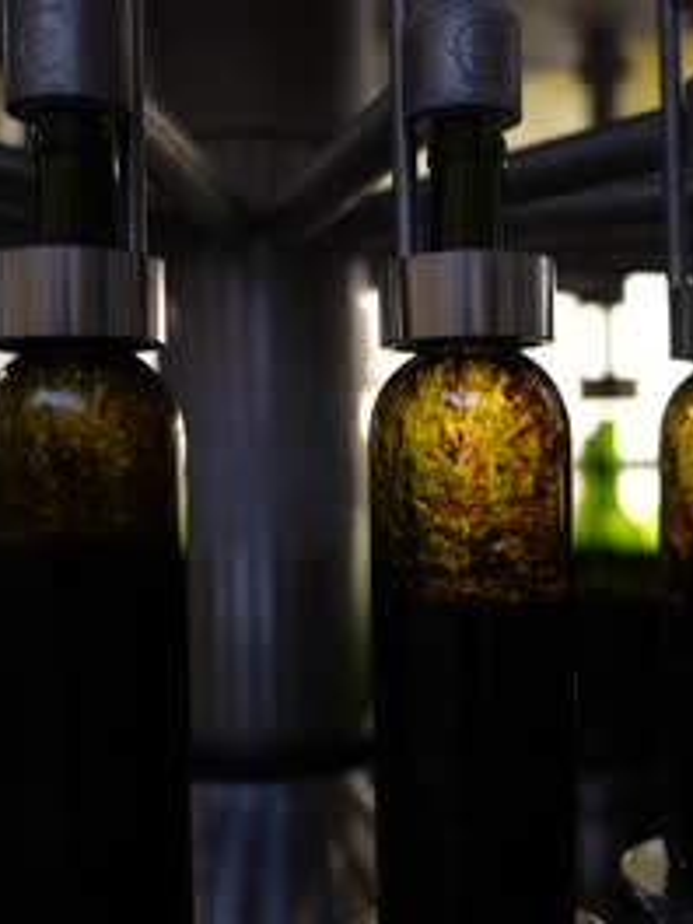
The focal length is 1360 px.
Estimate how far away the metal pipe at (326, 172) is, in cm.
54.9
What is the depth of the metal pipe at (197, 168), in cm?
54.2
